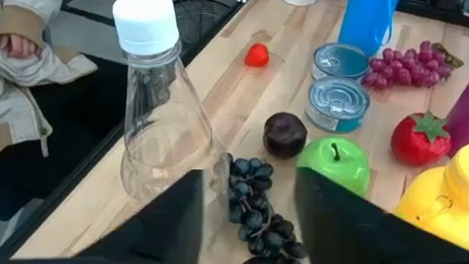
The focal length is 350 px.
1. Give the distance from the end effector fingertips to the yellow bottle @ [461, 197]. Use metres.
0.205 m
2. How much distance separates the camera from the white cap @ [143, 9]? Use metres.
0.170 m
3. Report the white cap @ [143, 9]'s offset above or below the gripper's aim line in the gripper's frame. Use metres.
0.049 m up
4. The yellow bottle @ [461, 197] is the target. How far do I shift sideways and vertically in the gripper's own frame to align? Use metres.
0.154 m right, 0.074 m down
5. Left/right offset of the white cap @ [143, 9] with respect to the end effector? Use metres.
0.049 m left
